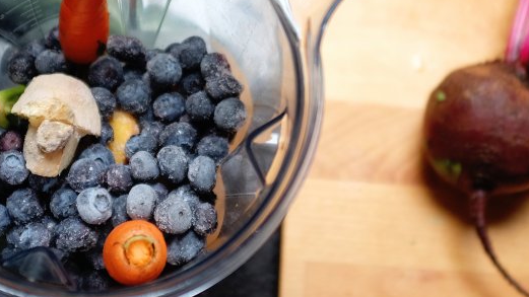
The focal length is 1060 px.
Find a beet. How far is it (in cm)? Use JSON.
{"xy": [492, 138], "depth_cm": 52.6}
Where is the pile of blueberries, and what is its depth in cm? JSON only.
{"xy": [101, 182], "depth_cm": 44.7}
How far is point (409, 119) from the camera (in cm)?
56.0
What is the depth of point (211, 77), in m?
0.471
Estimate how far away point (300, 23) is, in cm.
45.2
